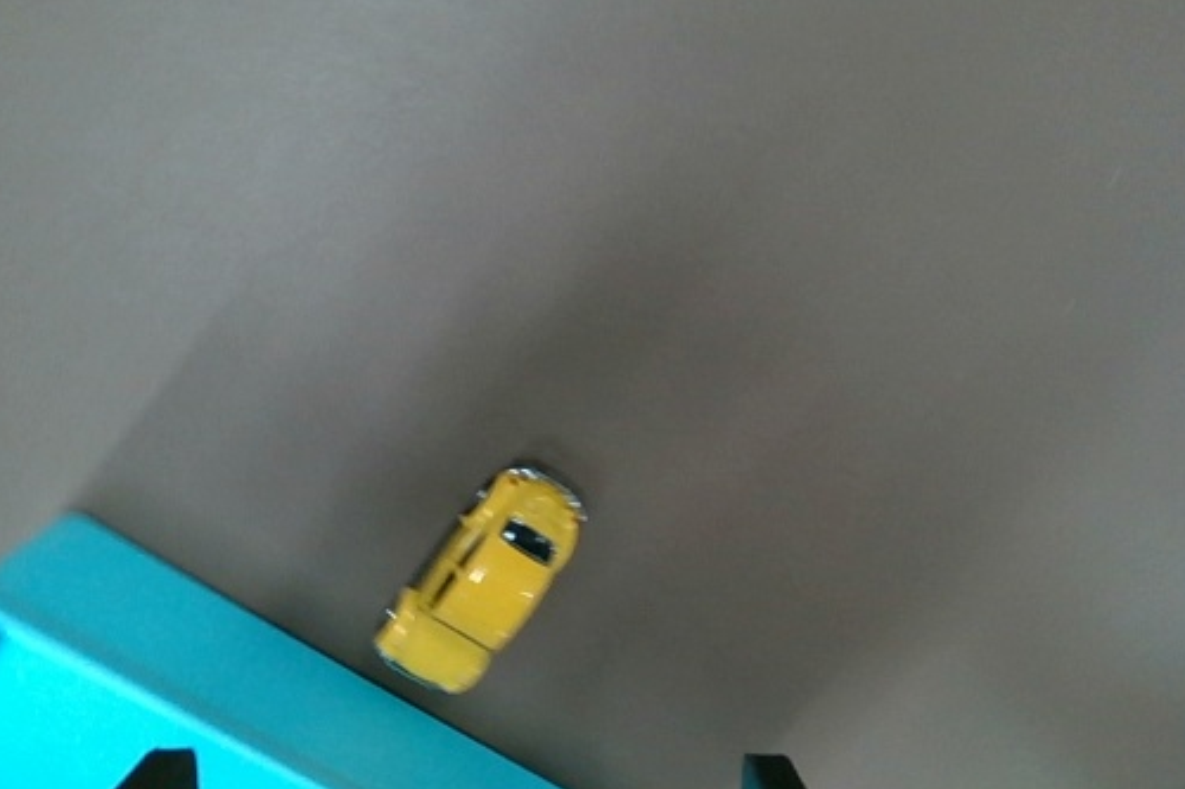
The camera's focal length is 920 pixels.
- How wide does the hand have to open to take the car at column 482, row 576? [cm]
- Roughly 4.7 centimetres.
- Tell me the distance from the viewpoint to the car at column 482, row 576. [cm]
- The car at column 482, row 576 sits about 37.9 centimetres away.
